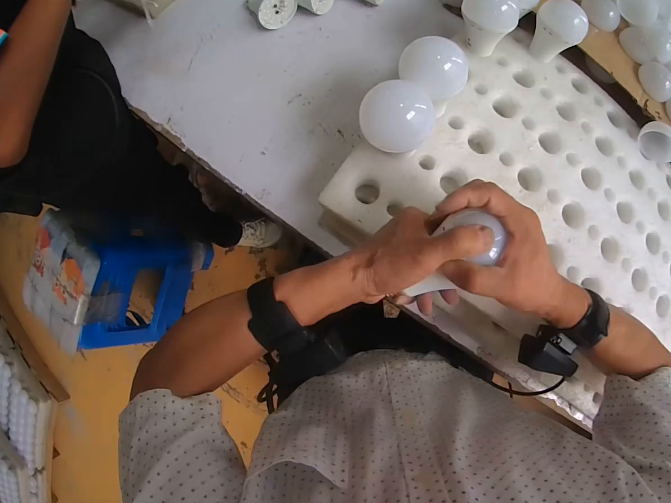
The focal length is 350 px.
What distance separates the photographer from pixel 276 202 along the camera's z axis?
42.3 cm

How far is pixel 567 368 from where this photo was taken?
10.73 inches

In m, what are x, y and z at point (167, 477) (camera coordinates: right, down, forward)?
(-0.120, 0.143, 0.174)

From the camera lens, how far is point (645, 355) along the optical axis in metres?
0.23

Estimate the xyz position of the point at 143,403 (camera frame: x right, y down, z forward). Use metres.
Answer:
(-0.158, 0.113, 0.224)

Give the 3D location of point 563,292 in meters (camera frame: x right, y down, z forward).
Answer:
(0.186, 0.033, 0.238)

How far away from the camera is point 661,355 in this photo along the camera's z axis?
0.22 meters

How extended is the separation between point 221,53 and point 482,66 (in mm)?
377

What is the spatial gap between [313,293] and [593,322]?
0.24 metres

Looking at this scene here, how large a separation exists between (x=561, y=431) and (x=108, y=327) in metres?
0.91

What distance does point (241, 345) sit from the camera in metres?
0.26

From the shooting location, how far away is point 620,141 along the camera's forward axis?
33.6cm

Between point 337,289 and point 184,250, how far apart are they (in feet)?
2.69

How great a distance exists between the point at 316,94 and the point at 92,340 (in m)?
0.73

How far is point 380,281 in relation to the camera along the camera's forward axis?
257 mm

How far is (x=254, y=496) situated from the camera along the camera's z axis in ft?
0.57

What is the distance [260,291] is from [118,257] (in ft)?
2.14

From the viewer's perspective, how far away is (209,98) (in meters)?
0.44
